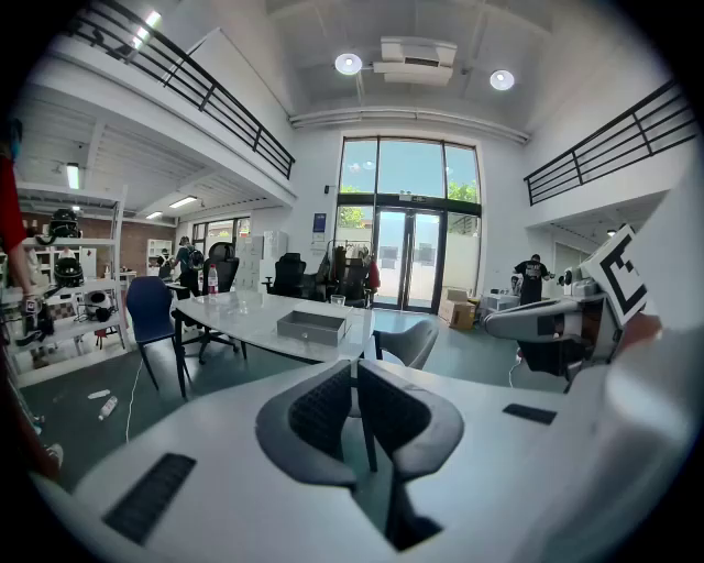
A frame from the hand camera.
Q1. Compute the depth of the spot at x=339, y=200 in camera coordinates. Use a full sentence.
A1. In this image, the depth of the spot at x=339, y=200 is roughly 386 centimeters.

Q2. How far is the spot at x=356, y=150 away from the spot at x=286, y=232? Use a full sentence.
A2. The direct distance between the spot at x=356, y=150 and the spot at x=286, y=232 works out to 286 centimeters.

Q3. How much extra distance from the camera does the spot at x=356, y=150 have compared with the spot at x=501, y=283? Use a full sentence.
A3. The depth of the spot at x=356, y=150 exceeds that of the spot at x=501, y=283 by 67 centimeters.

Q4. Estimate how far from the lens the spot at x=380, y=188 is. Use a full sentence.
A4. The z-distance from the camera to the spot at x=380, y=188 is 370 centimeters.

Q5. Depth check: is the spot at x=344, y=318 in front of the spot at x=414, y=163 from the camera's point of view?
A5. yep

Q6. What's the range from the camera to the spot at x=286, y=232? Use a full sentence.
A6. The camera is separated from the spot at x=286, y=232 by 387 centimeters.

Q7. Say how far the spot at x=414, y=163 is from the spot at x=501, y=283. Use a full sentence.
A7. The real-world distance between the spot at x=414, y=163 and the spot at x=501, y=283 is approximately 357 centimeters.

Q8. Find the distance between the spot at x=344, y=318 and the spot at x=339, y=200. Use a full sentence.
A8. The Euclidean distance from the spot at x=344, y=318 to the spot at x=339, y=200 measures 387 centimeters.

